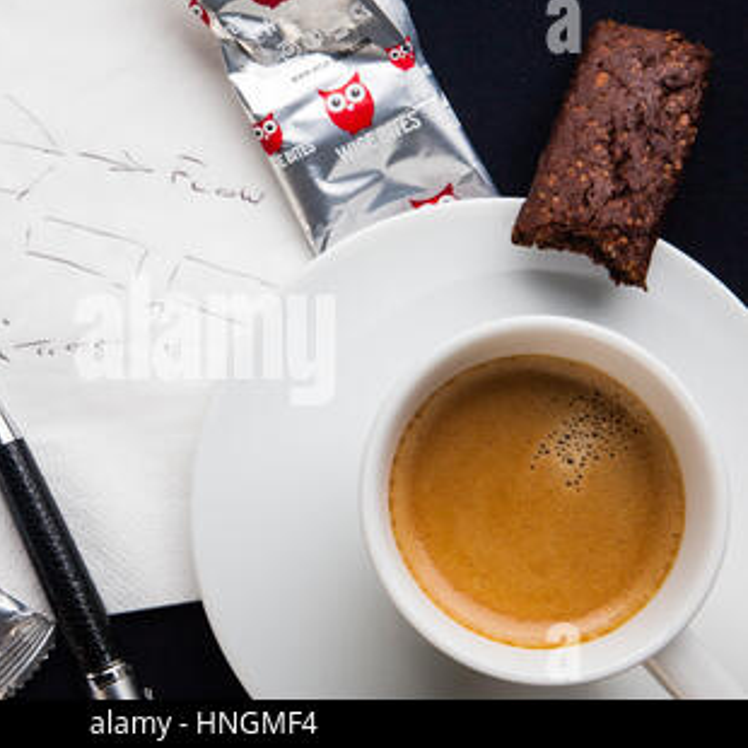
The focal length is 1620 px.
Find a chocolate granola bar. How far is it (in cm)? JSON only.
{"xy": [616, 148], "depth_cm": 32.0}
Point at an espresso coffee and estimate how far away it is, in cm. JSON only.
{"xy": [536, 500], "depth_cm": 31.7}
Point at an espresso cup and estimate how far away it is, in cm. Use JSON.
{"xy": [679, 582], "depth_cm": 29.6}
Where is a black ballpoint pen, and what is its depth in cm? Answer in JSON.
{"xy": [54, 553], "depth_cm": 33.7}
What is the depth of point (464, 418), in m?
0.317
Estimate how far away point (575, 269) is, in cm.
32.0
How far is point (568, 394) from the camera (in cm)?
31.6
